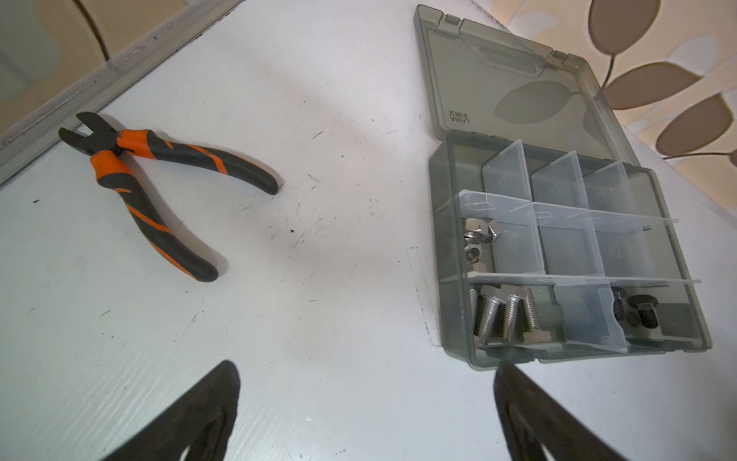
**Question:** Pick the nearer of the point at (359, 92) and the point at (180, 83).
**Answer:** point at (180, 83)

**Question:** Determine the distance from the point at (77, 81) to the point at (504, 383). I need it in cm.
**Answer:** 41.1

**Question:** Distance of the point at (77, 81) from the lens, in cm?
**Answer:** 25.0

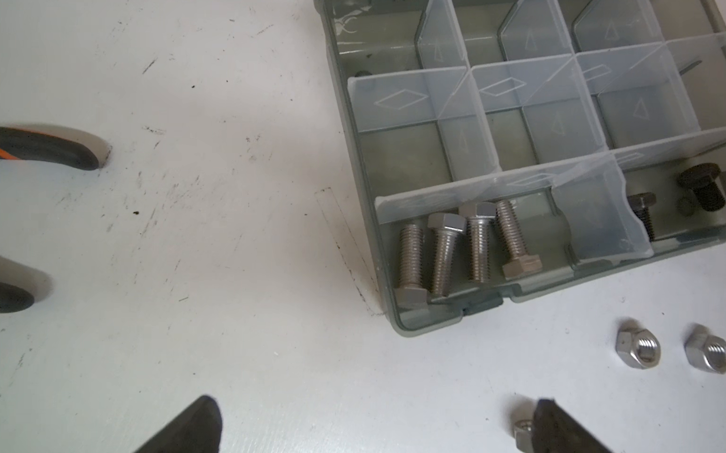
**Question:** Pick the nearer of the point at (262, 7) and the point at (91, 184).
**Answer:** point at (91, 184)

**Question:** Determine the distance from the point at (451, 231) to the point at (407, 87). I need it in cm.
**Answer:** 8.6

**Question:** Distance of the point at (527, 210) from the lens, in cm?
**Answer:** 22.9

